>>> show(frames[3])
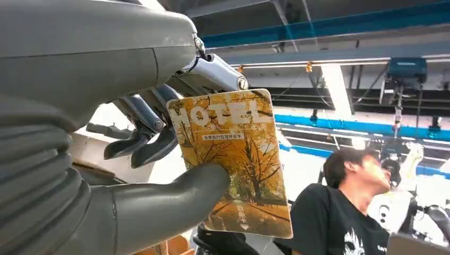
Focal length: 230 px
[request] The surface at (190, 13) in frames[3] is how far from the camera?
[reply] The estimated depth of the surface at (190, 13) in frames[3] from the camera is 2.68 m.
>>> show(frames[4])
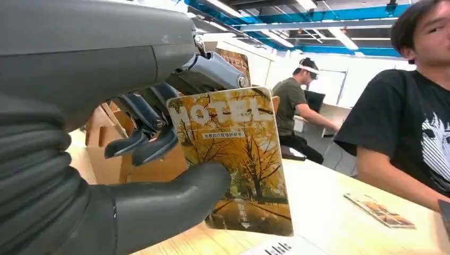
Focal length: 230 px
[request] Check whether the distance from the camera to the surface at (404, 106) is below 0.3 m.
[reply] No
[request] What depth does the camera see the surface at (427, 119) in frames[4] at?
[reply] The estimated depth of the surface at (427, 119) in frames[4] from the camera is 0.53 m.
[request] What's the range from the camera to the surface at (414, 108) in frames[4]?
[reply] In camera coordinates, the surface at (414, 108) in frames[4] has a depth of 0.55 m.
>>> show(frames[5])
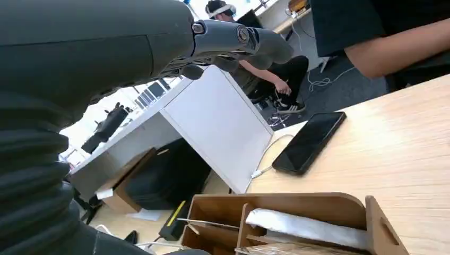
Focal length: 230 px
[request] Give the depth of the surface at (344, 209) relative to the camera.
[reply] The distance from the camera to the surface at (344, 209) is 0.14 m.
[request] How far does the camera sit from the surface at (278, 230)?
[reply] The z-distance from the camera to the surface at (278, 230) is 0.16 m.
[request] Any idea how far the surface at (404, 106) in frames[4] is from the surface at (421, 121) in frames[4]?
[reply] The surface at (404, 106) in frames[4] and the surface at (421, 121) in frames[4] sit about 0.05 m from each other.
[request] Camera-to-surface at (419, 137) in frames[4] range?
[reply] From where the picture was taken, the surface at (419, 137) in frames[4] is about 0.54 m away.
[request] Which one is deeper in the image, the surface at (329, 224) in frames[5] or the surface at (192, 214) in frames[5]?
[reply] Measured from the camera, the farther of the surface at (192, 214) in frames[5] and the surface at (329, 224) in frames[5] is the surface at (192, 214) in frames[5].
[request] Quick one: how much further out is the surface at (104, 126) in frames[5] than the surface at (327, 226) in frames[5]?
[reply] From the camera, the surface at (104, 126) in frames[5] is more distant than the surface at (327, 226) in frames[5] by 0.54 m.
